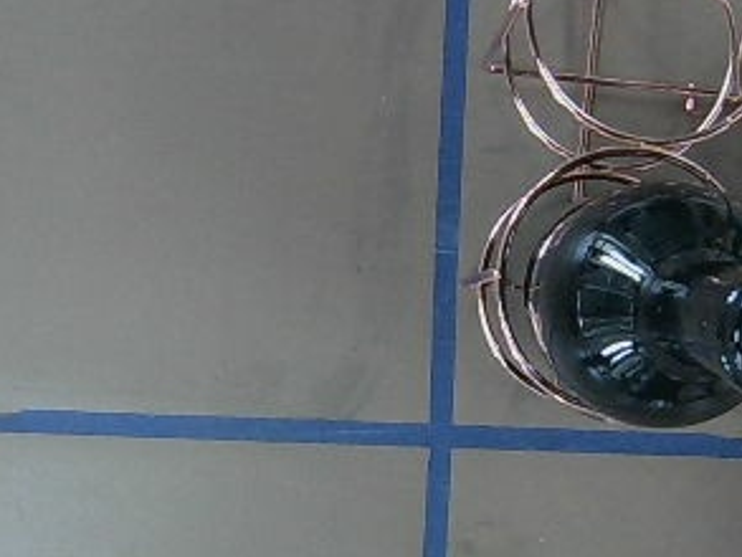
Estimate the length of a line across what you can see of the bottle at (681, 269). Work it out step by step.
Physical size ≈ 6.6 cm
Edges: (660, 187), (718, 412)
Size in pixels = √((718 - 660)² + (412 - 187)²) = 232 px
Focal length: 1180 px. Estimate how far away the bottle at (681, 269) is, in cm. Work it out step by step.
Depth = focal length · physical size / size in pixels = 1180 · 6.6 / 232 = 33.6 cm
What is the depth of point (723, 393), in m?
0.330
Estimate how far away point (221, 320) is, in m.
0.487
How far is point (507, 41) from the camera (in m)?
0.482
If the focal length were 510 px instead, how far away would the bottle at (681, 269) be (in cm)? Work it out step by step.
Depth = focal length · physical size / size in pixels = 510 · 6.6 / 232 = 14.5 cm
